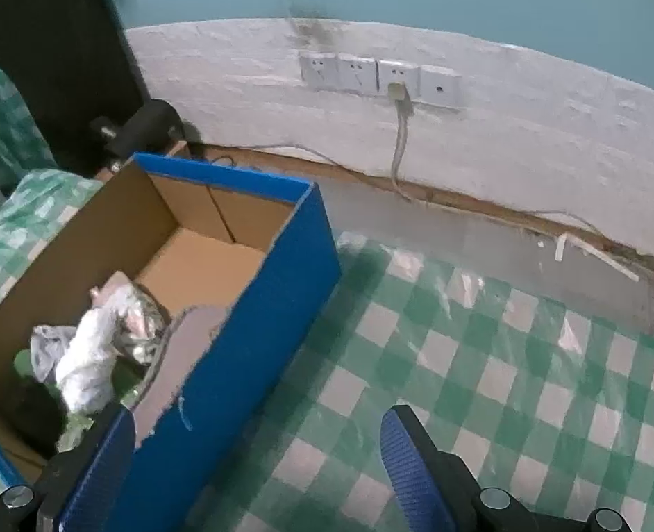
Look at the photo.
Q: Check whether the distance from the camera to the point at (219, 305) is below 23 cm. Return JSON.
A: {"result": false}
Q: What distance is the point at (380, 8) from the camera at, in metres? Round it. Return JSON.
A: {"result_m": 0.69}
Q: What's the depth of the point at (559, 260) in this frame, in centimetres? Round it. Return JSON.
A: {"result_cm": 86}
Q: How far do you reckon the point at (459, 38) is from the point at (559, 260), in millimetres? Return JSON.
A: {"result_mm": 508}
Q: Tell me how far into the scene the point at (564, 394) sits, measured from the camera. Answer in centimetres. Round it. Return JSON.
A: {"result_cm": 33}
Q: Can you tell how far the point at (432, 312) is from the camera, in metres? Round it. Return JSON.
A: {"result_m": 0.38}
